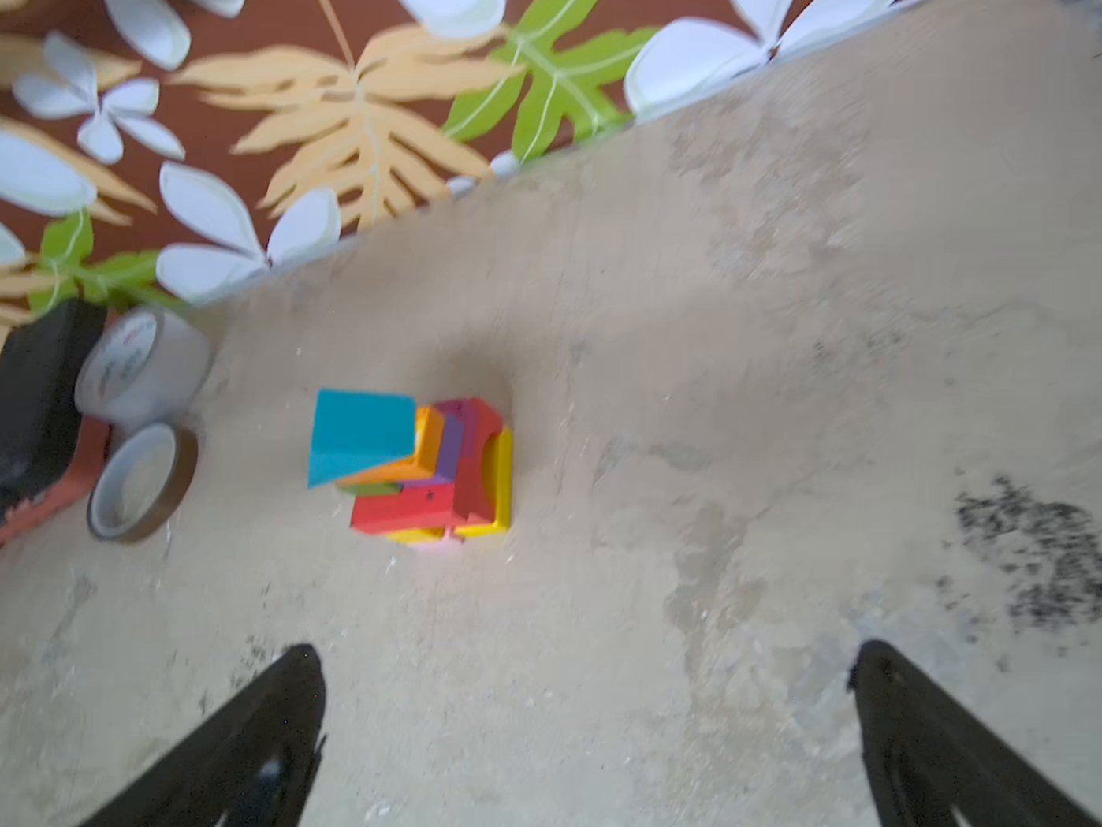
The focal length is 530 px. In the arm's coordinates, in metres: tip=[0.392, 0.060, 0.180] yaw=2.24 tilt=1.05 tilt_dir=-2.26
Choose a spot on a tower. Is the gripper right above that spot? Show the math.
Tower: at (415, 466)
Where the gripper would land: (716, 697)
Error right in the picture ≈ -0.108 m
Error up in the picture ≈ 0.083 m
Picture right, in the arm's axes = (cos(yaw), sin(yaw)) = (cos(2.24), sin(2.24)) = (-0.620, 0.784)
Picture up, in the arm's axes = (-sin(yaw), cos(yaw)) = (-0.784, -0.620)
Move = error right × picture right + error up × picture up = -0.108 × (-0.620, 0.784) + 0.083 × (-0.784, -0.620) = (0.002, -0.136) m
New position = tip + move = (0.392, 0.060) + (0.002, -0.136) = (0.394, -0.076) m
Distance to move = √(0.002² + (-0.136)²) = 0.136 m
Lined up (within 0.02 m)? 0.136 ≥ 0.02, so no
